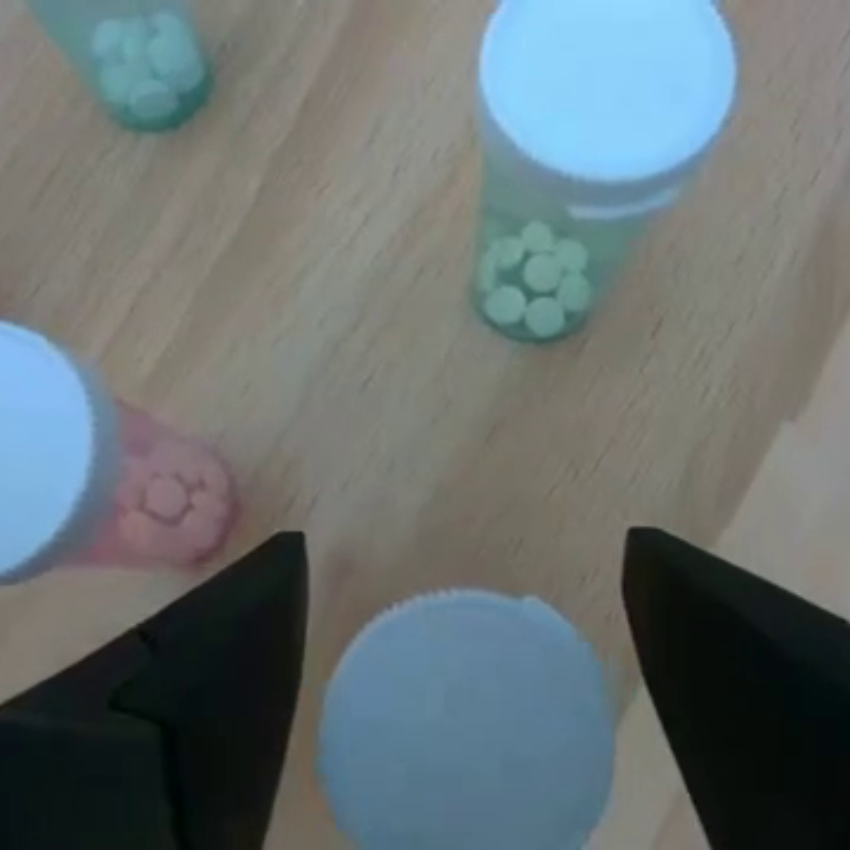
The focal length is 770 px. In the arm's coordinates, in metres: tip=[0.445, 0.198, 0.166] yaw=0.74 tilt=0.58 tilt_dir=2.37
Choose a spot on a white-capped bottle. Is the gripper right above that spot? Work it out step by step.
White-capped bottle: at (463, 721)
Going straight down, the gripper lands at: (460, 572)
Error right in the image ~ -0.003 m
Error up in the image ~ -0.015 m
Image right, in the arm's axes = (cos(yaw), sin(yaw)) = (cos(0.74), sin(0.74)) = (0.738, 0.674)
Image up, in the arm's axes = (-sin(yaw), cos(yaw)) = (-0.674, 0.738)
Move = error right * image right + error up * image up = -0.003 * (0.738, 0.674) + (-0.015) * (-0.674, 0.738) = (0.008, -0.013) m
Target = tip + move = (0.445, 0.198) + (0.008, -0.013) = (0.453, 0.185) m
Distance to move = sqrt(0.008**2 + (-0.013)**2) = 0.015 m
Lined up (within 0.02 m)? 0.015 < 0.02, so yes
